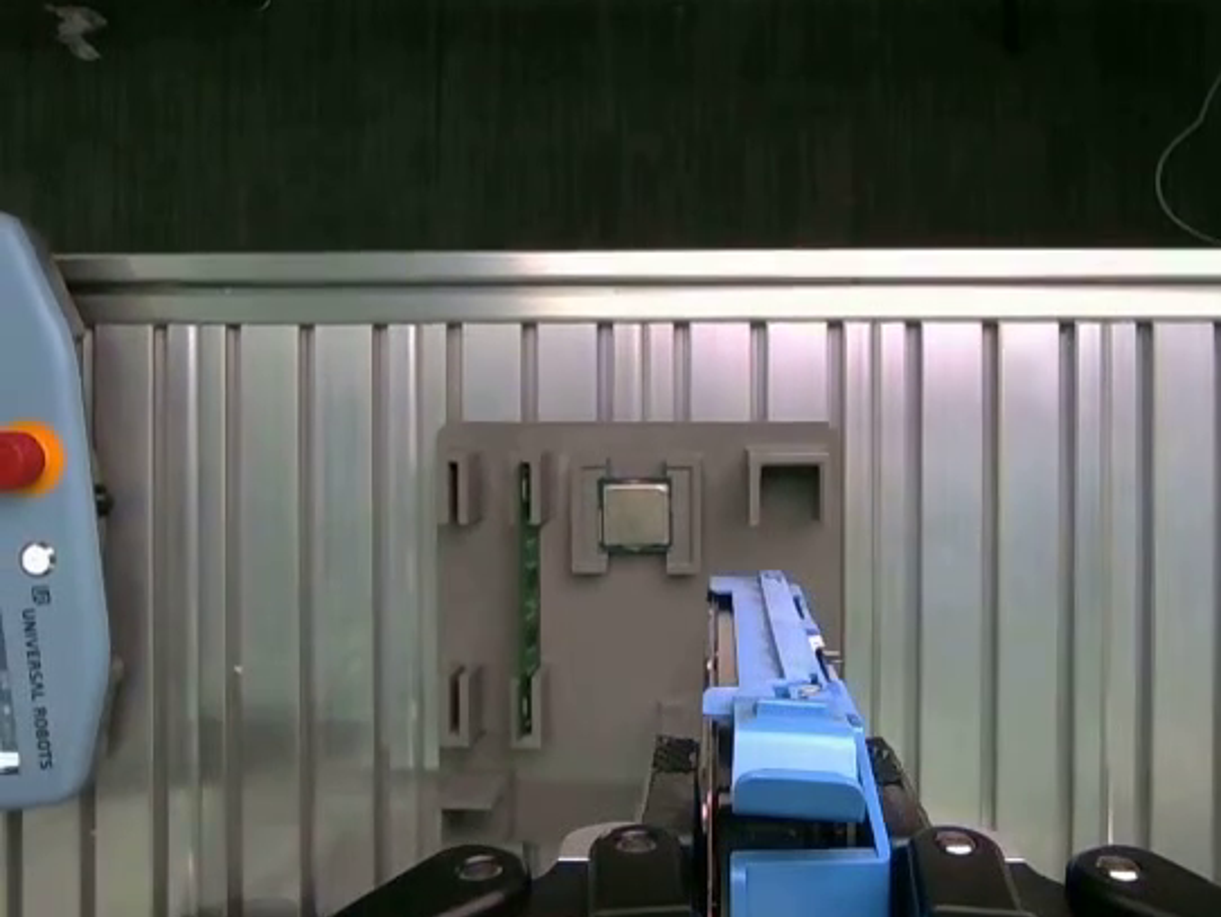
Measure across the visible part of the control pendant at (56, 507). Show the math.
Real span ≈ 26.2 cm
Endpoints: (56, 271), (56, 803)
Span in pixels = 803 - 271 = 532 px
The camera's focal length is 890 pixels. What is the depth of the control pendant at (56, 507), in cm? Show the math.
Depth = focal length × real span / span in pixels = 890 × 26.2 / 532 = 43.8 cm
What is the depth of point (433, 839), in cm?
46.4
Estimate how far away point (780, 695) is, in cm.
15.5
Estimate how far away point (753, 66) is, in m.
1.27
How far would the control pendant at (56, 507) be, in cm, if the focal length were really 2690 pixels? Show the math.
Depth = focal length × real span / span in pixels = 2690 × 26.2 / 532 = 132.5 cm
